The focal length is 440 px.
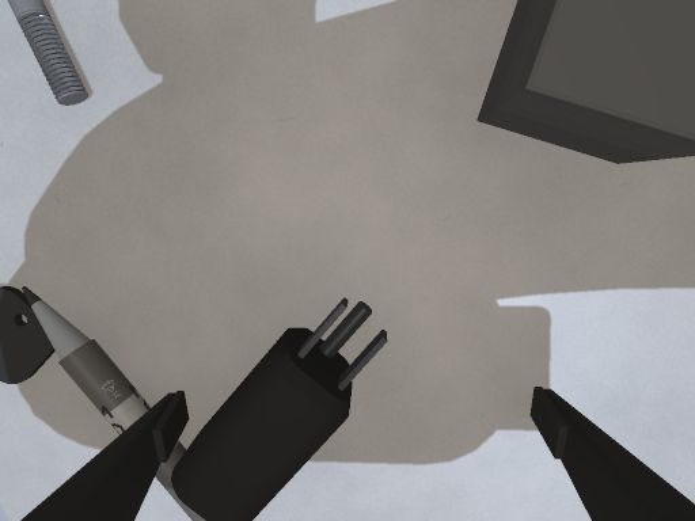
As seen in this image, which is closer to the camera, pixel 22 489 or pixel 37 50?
pixel 37 50

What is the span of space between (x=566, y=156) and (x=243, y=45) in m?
0.093

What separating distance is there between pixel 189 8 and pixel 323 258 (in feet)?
0.253

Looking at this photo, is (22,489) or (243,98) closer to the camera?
(243,98)

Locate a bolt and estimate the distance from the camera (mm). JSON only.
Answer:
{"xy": [49, 50], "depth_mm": 113}

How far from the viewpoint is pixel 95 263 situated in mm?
131

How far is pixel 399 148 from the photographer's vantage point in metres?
0.121

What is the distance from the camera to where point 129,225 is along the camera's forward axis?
0.129 meters

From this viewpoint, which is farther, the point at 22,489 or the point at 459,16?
the point at 22,489

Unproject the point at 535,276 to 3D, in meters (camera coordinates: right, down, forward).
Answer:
(0.054, 0.004, 0.124)

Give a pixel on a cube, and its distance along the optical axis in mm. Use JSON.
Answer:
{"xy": [599, 78], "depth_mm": 78}

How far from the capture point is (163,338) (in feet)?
0.439

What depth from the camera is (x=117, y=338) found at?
0.135 meters

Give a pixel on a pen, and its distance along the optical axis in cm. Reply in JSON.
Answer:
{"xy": [101, 381], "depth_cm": 12.7}

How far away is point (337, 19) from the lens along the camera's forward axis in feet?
0.382

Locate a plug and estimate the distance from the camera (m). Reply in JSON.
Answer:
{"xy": [273, 421], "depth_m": 0.101}

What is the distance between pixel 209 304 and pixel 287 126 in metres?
0.057

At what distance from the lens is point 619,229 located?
121 mm

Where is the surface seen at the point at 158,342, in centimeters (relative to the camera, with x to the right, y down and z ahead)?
(-5.8, 2.5, 13.4)

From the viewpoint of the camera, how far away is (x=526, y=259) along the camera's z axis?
12.4 cm

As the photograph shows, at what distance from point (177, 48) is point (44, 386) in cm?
11.2
